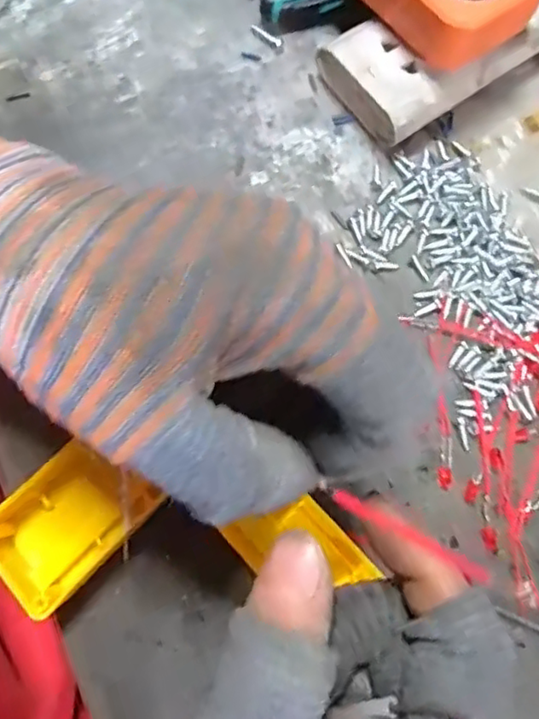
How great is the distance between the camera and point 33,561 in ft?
0.845

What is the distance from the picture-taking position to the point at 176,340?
135mm

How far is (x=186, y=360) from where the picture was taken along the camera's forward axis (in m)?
0.137

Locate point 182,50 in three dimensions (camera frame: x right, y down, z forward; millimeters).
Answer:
(-48, -170, 305)

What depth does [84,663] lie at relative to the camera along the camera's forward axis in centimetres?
25.5

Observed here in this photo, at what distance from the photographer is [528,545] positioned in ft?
0.892

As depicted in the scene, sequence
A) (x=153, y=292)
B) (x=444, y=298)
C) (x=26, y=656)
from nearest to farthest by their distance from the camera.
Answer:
(x=153, y=292) < (x=444, y=298) < (x=26, y=656)

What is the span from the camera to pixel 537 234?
294mm

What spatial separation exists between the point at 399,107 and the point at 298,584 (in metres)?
0.216

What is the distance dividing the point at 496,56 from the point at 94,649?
0.316 m

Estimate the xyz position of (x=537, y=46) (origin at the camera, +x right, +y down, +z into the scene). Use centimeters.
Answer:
(13.8, -16.3, 29.2)

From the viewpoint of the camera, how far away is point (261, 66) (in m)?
0.305

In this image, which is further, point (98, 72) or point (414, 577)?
point (98, 72)

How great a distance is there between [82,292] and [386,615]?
0.394 feet

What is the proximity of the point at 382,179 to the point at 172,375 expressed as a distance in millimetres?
200

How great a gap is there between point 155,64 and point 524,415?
25.3 centimetres

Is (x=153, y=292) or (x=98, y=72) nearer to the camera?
(x=153, y=292)

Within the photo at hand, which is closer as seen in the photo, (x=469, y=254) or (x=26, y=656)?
(x=469, y=254)

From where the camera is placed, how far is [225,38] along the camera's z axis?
1.007 feet

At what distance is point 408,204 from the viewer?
294 mm

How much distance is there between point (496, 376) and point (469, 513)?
6.0cm

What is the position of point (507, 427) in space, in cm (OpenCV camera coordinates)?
(10.4, 2.6, 27.8)

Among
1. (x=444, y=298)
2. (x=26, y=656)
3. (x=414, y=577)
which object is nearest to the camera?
(x=414, y=577)
